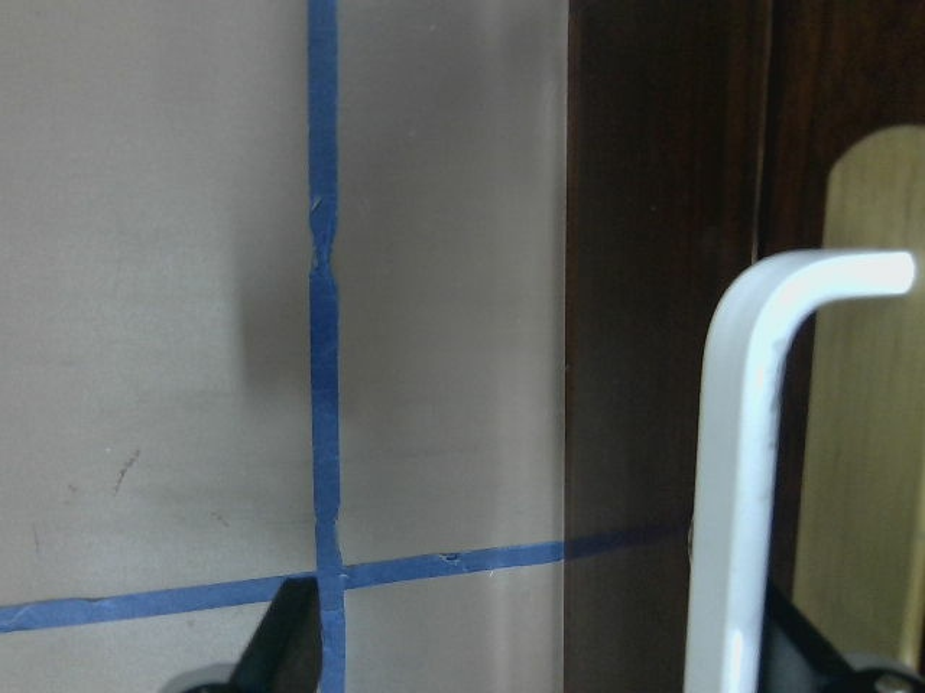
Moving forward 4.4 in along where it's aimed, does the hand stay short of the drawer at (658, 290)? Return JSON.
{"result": false}

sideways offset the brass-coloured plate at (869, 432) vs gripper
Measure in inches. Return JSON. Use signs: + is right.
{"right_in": 2.5}

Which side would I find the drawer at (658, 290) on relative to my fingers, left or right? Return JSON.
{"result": "right"}

